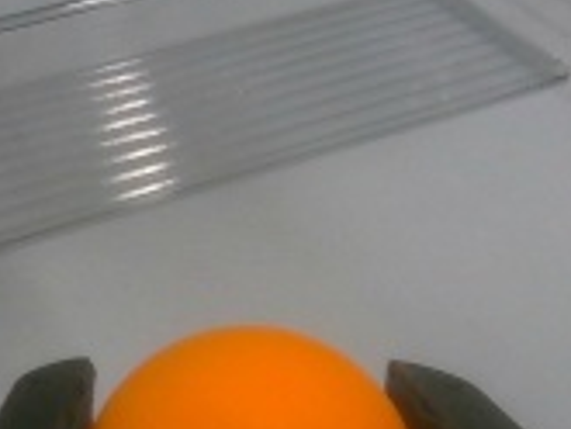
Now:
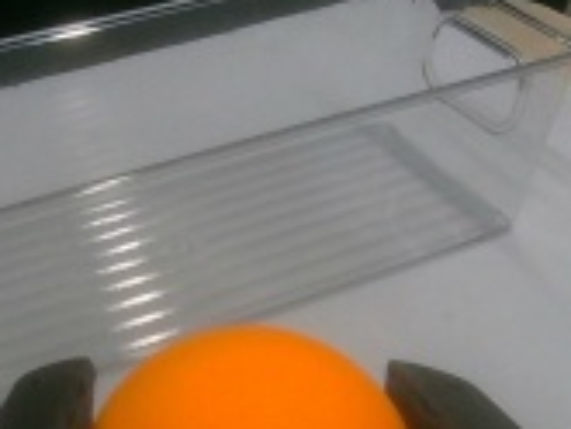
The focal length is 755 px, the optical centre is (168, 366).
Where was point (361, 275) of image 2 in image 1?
[418, 117]
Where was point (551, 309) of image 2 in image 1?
out of view
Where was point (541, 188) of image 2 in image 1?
out of view
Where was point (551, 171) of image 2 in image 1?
out of view
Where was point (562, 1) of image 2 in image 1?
out of view
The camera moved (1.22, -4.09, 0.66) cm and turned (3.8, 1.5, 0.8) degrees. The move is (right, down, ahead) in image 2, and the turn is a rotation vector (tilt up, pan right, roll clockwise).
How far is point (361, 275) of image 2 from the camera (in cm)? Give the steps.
In image 1: (418, 117)
Lens distortion: small
Corrected for the turn = (418, 117) rotated by (-3.8, -1.5, -0.8) degrees = (389, 170)
Shift in y = 170 - 275 = -105 px
Pixels from centre = 170 - 366 = -196 px
Depth = (focal length × move down - pixels from centre × move ahead) / shift = (755 × (-4.09) - (-196) × 0.66) / (-105) = (-3087.95 - (-129.36)) / (-105) = -2958.59 / (-105) = 28.2 cm
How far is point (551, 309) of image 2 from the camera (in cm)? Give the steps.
In image 1: out of view, so can't triangulate
Estimated depth ≈ 26.8 cm
